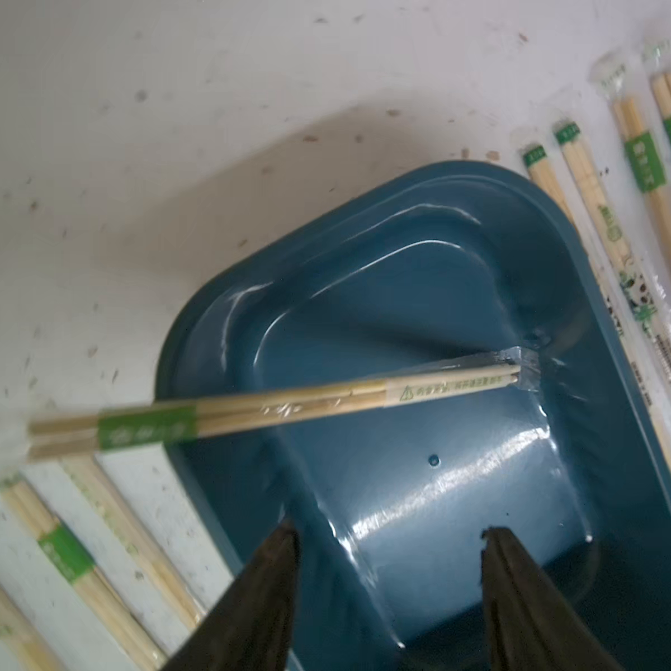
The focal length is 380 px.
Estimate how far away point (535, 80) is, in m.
0.19
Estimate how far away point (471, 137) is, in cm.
19.0
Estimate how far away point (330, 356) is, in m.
0.19
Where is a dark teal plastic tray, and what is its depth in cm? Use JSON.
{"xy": [444, 269], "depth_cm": 19.2}
